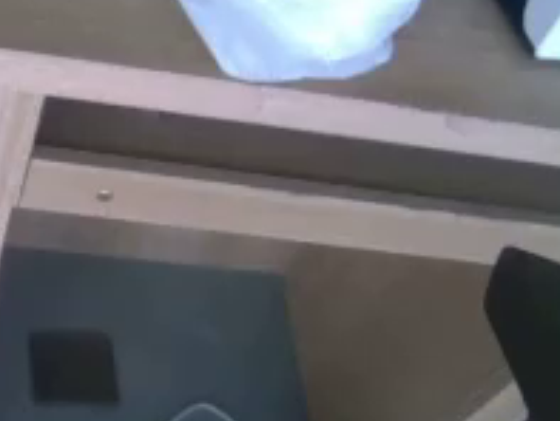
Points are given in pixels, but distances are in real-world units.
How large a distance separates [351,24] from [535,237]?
0.961 ft

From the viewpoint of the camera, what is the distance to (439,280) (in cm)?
107.3

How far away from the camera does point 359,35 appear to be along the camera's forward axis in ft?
1.809

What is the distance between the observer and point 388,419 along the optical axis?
3.670 feet

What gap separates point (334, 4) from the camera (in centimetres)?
53.5

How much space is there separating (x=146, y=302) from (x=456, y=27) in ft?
2.377

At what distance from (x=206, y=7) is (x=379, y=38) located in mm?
97

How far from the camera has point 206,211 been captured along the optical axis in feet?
2.214

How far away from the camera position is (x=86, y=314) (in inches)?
49.33

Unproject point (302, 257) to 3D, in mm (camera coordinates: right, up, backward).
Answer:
(25, -71, -1382)

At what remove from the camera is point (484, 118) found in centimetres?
63.8

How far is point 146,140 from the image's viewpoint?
65.6 centimetres

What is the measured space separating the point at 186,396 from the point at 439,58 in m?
0.703

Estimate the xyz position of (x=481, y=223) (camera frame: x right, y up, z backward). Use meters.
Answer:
(0.139, -0.013, -0.739)

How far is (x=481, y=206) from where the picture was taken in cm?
74.1

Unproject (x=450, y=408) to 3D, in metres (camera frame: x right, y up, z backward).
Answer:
(0.170, -0.209, -1.024)
